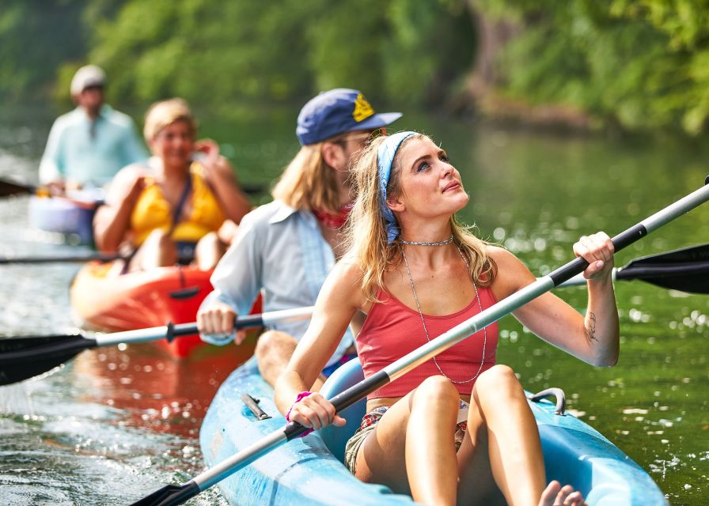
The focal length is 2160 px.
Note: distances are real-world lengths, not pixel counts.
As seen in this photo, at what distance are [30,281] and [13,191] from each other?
1969mm

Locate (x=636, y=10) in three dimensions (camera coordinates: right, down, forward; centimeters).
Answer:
(354, -305, 2715)

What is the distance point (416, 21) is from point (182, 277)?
37436mm

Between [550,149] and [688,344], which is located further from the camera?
[550,149]

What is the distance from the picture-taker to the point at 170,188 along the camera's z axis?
38.8 ft

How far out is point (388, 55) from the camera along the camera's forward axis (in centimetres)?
5172

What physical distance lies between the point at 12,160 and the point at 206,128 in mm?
15219

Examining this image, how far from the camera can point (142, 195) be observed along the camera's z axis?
38.9 feet

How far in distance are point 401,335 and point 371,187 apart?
44 cm

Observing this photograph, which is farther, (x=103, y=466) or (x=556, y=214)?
(x=556, y=214)

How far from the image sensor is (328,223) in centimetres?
782

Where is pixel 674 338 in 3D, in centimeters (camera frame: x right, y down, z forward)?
(166, 45, 1122)

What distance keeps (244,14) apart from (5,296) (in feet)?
162

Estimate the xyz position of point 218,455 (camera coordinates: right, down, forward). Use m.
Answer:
(-0.43, 0.64, 6.80)

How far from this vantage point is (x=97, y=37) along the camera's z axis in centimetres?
7256

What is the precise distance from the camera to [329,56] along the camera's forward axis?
55.2 m

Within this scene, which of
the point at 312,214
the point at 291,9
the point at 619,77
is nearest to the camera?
the point at 312,214

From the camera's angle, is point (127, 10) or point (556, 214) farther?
point (127, 10)

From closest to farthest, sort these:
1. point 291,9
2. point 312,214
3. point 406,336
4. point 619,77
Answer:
1. point 406,336
2. point 312,214
3. point 619,77
4. point 291,9

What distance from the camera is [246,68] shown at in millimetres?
62363

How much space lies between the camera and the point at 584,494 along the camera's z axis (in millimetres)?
5543

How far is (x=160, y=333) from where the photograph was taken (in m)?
7.77

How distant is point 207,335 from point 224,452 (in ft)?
2.81
